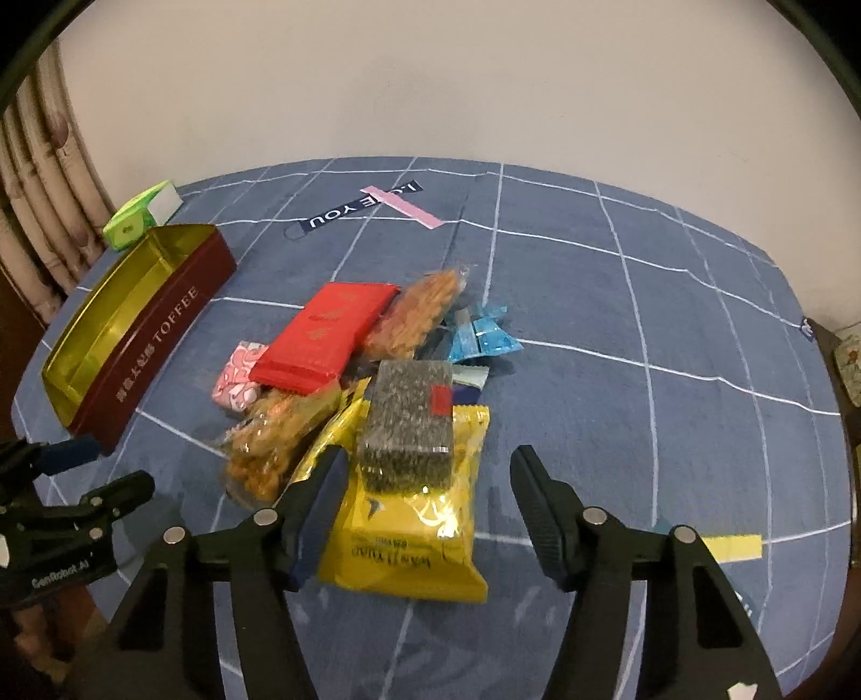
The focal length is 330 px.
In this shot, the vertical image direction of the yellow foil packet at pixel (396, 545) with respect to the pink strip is down.
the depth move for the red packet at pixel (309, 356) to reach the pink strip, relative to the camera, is farther
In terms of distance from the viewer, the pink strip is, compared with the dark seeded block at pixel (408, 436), farther.
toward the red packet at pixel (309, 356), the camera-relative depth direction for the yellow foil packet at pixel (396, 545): farther
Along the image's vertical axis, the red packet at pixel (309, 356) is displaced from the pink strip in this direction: down.
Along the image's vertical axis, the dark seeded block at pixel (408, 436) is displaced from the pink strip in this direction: down.
